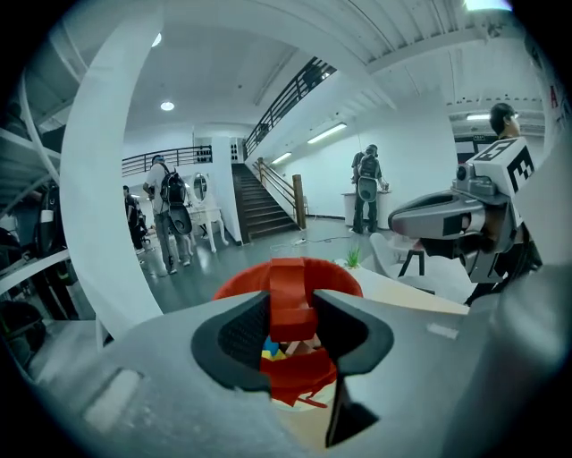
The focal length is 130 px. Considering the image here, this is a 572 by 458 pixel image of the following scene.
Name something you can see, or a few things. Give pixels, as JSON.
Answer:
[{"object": "red plastic toy block", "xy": [290, 294]}]

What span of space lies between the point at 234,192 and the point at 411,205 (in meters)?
2.476

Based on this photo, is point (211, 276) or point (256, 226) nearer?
point (211, 276)

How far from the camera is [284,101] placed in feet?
9.801

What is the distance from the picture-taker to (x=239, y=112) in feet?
15.928

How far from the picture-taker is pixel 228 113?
463.8 centimetres

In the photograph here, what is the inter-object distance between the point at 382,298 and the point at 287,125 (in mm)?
3671

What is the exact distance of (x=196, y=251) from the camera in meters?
2.286

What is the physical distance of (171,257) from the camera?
1476mm

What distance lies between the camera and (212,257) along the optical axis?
2.025 m

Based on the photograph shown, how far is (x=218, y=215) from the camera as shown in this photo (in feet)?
7.780

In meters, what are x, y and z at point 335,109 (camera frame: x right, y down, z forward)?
(0.983, -2.424, 2.203)

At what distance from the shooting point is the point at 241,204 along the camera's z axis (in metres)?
2.344

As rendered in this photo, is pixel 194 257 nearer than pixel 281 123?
Yes

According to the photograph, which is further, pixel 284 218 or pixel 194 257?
pixel 284 218

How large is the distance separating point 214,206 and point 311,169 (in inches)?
121.62

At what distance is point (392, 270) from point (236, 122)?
7.465m

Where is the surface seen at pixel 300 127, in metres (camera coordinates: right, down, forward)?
(0.308, -2.444, 2.903)
